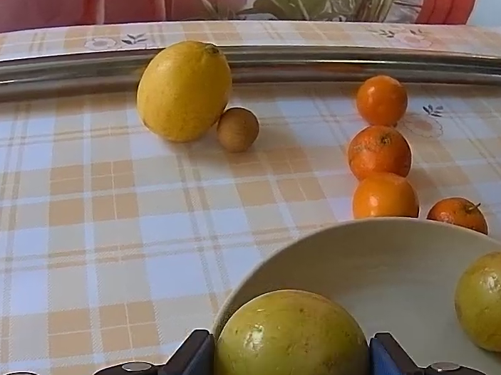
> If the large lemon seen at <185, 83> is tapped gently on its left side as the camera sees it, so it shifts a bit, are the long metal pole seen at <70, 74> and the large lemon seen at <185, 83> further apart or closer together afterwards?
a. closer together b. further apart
b
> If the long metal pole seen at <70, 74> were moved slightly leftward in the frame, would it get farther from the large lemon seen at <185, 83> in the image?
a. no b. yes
b
